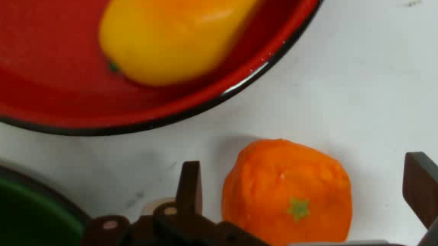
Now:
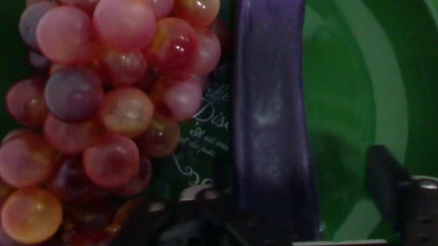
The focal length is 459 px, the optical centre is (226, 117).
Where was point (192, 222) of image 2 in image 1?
moved
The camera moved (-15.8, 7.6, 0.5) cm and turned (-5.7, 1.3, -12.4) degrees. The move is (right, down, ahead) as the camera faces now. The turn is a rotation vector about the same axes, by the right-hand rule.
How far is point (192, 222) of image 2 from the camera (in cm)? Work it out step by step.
In image 1: it moved, so can't triangulate
Depth ≈ 13.8 cm
